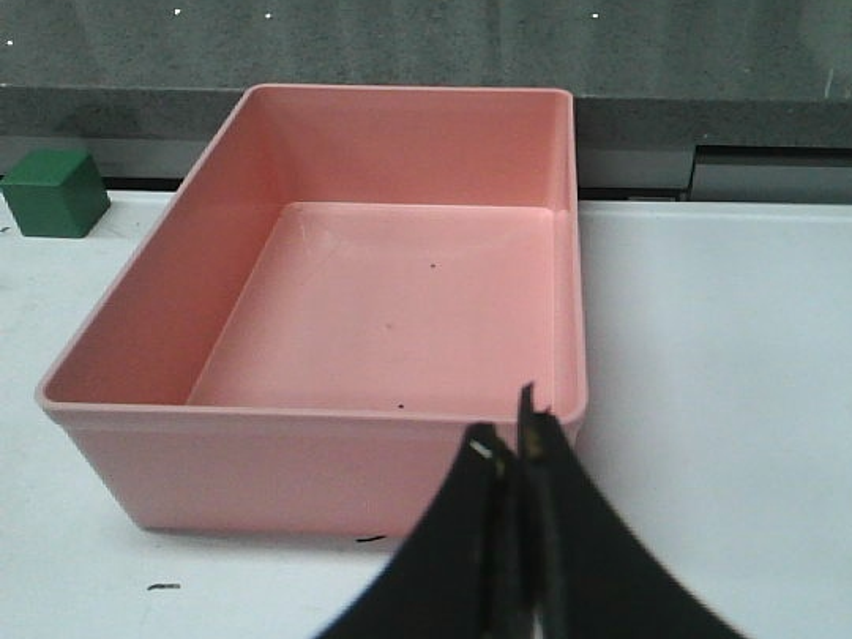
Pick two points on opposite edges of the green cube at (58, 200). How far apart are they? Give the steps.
Actual span ≈ 7.5 cm
Opposite edges: (34, 151), (77, 238)
Span in the image = √((77 − 34)² + (238 − 151)²) = 97 px
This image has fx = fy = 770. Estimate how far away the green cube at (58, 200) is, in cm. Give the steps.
Depth = focal length × actual span ÷ span in the image = 770 × 7.5 ÷ 97 = 59.5 cm
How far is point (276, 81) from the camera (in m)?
0.61
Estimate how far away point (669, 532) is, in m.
0.40
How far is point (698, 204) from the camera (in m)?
0.64
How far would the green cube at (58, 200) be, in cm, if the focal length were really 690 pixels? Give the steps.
Depth = focal length × actual span ÷ span in the image = 690 × 7.5 ÷ 97 = 53.4 cm
